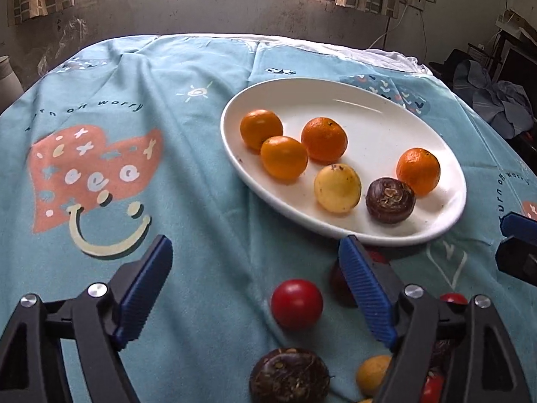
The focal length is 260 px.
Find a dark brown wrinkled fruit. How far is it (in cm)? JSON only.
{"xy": [390, 199], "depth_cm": 18.4}
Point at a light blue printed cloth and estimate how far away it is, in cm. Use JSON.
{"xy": [176, 136], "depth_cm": 22.2}
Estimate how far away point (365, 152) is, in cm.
26.5
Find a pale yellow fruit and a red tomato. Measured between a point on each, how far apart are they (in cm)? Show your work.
Pale yellow fruit: at (337, 188), depth ≈ 17.8 cm
Red tomato: at (296, 304), depth ≈ 12.6 cm
Gap in the image plane ≈ 6.9 cm
Depth gap = 17.8 - 12.6 = 5.2 cm
Total distance = √(gap in the image plane² + depth gap²) = √(6.9² + 5.2²) = 8.6 cm
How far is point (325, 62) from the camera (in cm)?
48.3
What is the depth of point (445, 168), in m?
0.231
